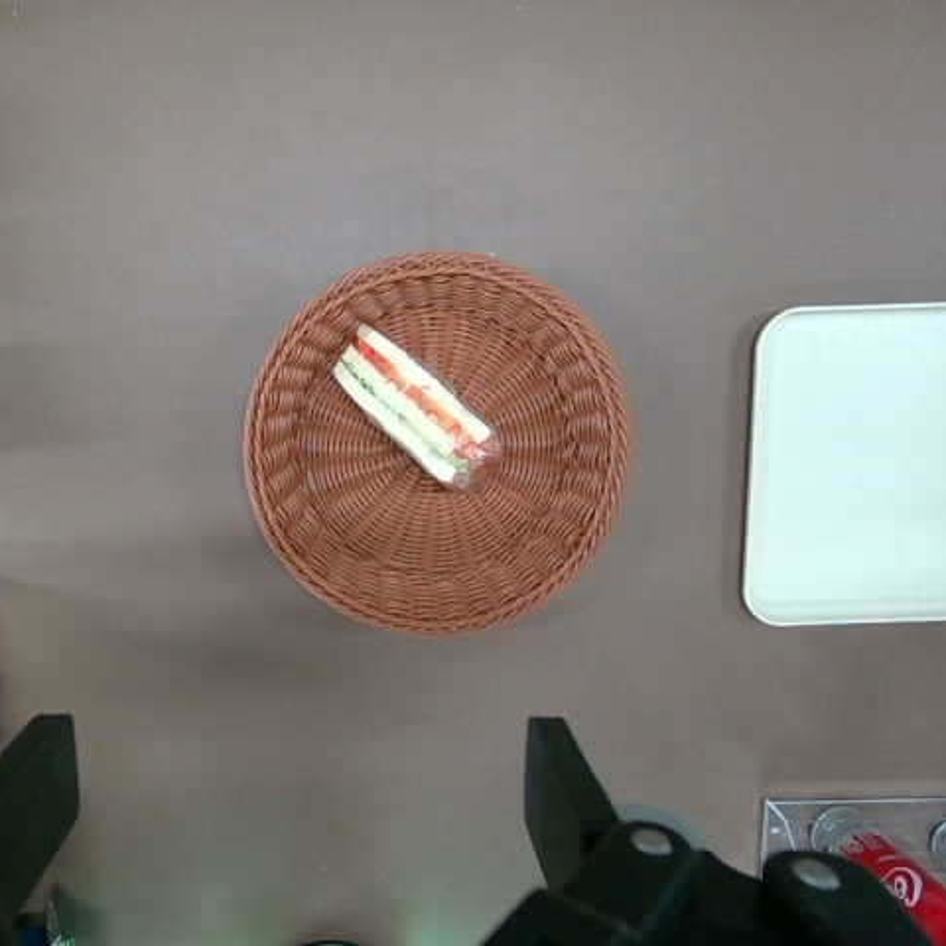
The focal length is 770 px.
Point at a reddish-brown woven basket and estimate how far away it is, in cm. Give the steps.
Location: (405, 552)
Endpoints: (245, 443), (627, 443)
Size in the image = 627 - 245 = 382 px
True size ~ 28.8 cm
Depth = focal length * true size / size in the image = 770 * 28.8 / 382 = 58.1 cm
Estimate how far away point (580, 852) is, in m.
0.112
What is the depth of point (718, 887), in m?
0.101
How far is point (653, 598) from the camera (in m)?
0.653
